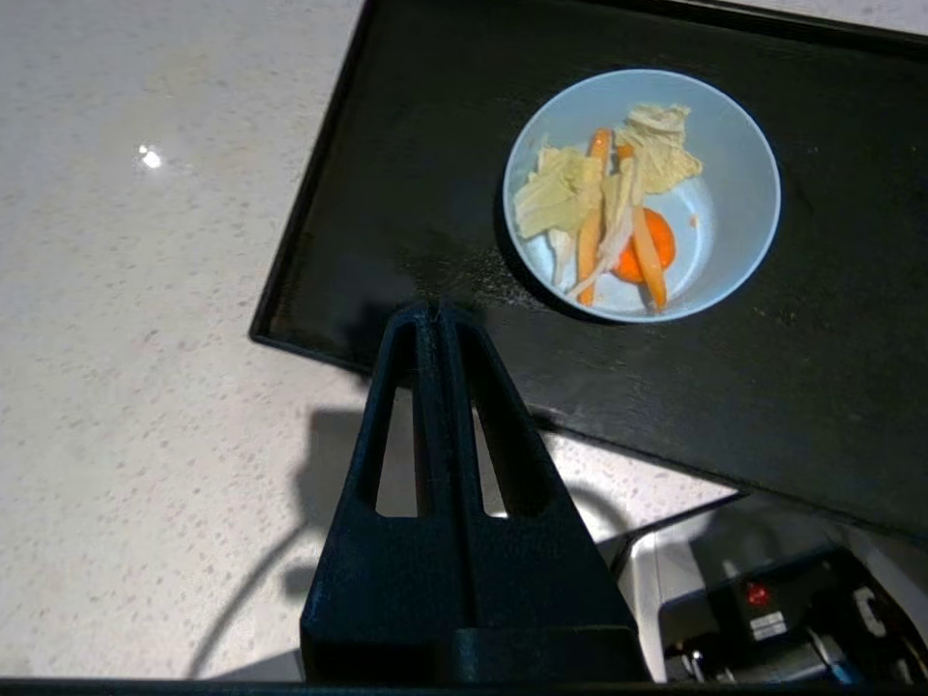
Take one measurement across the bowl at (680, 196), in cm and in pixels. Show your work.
Physical size ≈ 12.3 cm
Opposite edges: (503, 196), (780, 196)
Size in pixels = 780 - 503 = 277 px
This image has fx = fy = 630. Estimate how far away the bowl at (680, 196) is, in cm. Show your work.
Distance = focal length * physical size / size in pixels = 630 * 12.3 / 277 = 28.0 cm
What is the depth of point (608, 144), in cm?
31.5
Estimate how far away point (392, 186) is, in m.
0.37
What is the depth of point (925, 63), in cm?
33.6
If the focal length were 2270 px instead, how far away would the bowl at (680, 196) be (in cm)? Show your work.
Distance = focal length * physical size / size in pixels = 2270 * 12.3 / 277 = 100.8 cm
